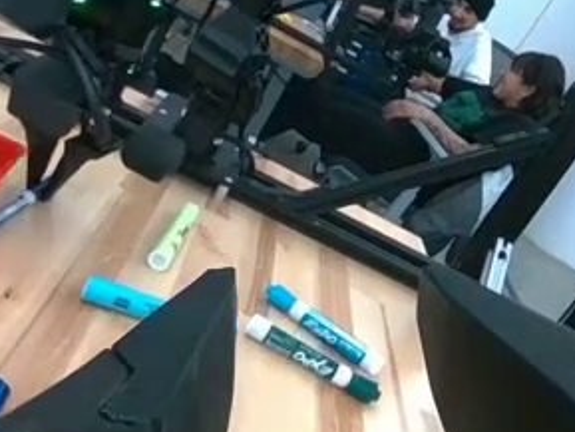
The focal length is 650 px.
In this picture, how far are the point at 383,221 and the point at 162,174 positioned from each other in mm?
460

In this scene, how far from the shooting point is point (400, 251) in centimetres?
81.8

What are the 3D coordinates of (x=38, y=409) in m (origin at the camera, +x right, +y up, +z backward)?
(-0.024, -0.018, -0.061)

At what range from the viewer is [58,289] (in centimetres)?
46.0

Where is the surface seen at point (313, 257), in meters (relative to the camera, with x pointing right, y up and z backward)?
(0.028, -0.046, -0.719)

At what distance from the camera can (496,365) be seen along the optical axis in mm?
80

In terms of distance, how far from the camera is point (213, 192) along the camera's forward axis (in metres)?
0.731

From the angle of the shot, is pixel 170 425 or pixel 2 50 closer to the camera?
pixel 170 425

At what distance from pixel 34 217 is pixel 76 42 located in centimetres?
15.6

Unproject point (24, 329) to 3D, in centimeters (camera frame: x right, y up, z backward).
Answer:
(-16.9, -7.2, -41.2)

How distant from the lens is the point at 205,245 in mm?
621

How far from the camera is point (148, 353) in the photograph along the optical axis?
0.241 feet

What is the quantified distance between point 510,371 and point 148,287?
1.521 feet

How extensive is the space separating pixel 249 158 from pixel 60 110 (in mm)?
360

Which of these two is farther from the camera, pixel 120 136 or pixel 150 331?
pixel 120 136

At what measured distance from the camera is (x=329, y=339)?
1.884ft

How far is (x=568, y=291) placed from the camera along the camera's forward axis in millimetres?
3486

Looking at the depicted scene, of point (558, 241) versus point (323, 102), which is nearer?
point (323, 102)

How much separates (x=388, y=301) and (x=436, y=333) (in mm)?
636

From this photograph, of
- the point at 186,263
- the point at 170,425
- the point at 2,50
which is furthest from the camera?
the point at 2,50

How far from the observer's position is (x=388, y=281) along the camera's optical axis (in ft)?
2.532

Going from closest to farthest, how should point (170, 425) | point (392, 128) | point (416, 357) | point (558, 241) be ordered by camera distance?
point (170, 425), point (416, 357), point (392, 128), point (558, 241)

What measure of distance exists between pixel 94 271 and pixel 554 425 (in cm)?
46.8
